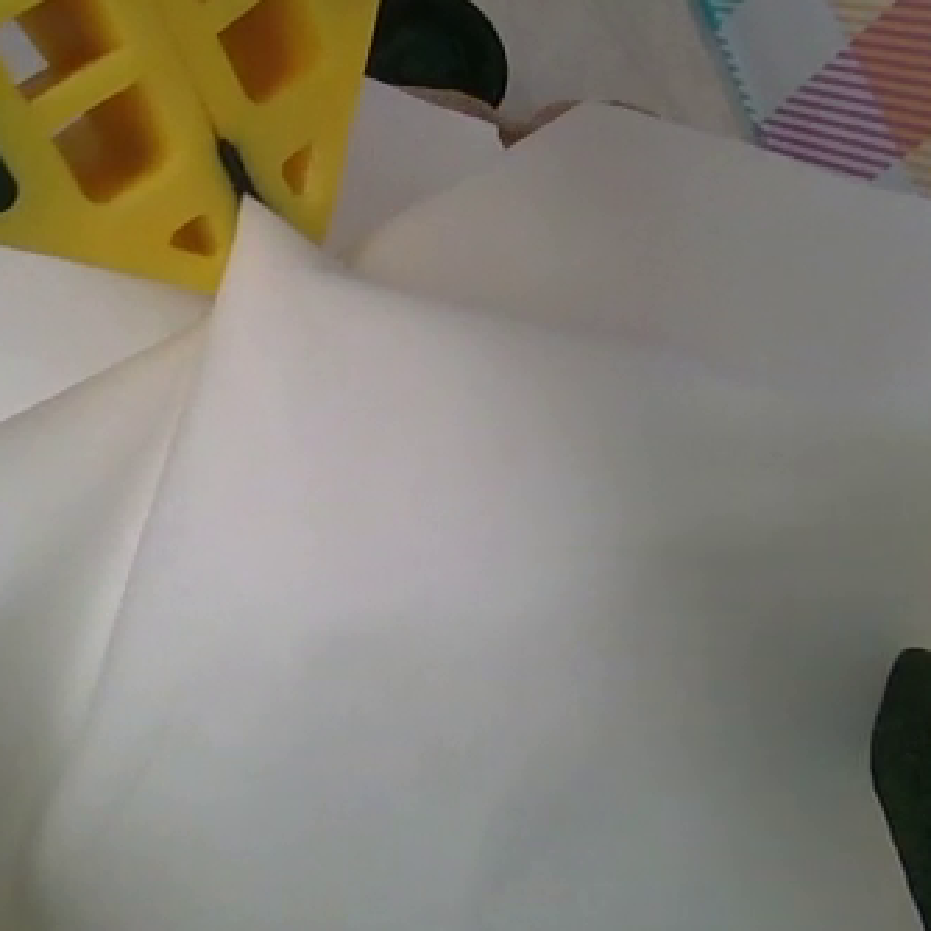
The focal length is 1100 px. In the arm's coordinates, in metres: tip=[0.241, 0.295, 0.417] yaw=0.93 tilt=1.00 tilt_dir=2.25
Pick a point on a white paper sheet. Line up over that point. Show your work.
White paper sheet: pixel (572, 553)
Where the gripper would land: (282, 744)
Offset right in the picture ~ 0.025 m
Offset up in the picture ~ 0.018 m
Picture right, in the arm's axes = (cos(yaw), sin(yaw)) = (cos(0.93), sin(0.93)) = (0.598, 0.802)
Picture up, in the arm's axes = (-sin(yaw), cos(yaw)) = (-0.802, 0.598)
Move = offset right * picture right + offset up * picture up = 0.025 * (0.598, 0.802) + 0.018 * (-0.802, 0.598) = (0.001, 0.031) m
Goal = tip + move = (0.241, 0.295) + (0.001, 0.031) = (0.242, 0.326) m
Distance to move = sqrt(0.001**2 + 0.031**2) = 0.031 m
Lined up before the move (within 0.02 m)? 0.031 >= 0.02, so no
